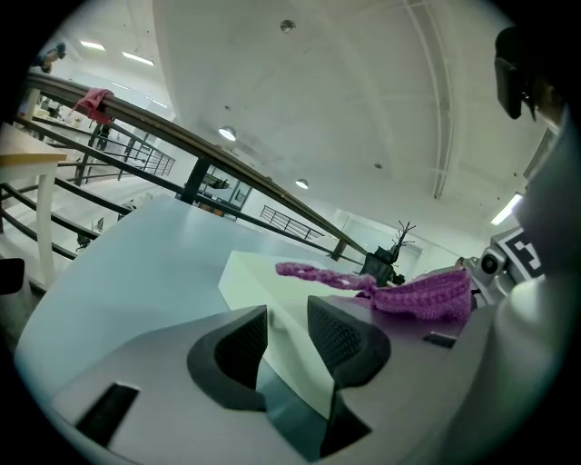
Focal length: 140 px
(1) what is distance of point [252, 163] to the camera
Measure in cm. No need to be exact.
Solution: about 587 centimetres
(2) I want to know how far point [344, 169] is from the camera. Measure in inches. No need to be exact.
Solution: about 158 inches
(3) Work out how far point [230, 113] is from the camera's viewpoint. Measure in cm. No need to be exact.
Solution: about 322 centimetres
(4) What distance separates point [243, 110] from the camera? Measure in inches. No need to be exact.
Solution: about 121 inches
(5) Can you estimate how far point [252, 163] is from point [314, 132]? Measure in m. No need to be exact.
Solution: about 3.65 metres
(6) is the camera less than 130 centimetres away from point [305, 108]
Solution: no
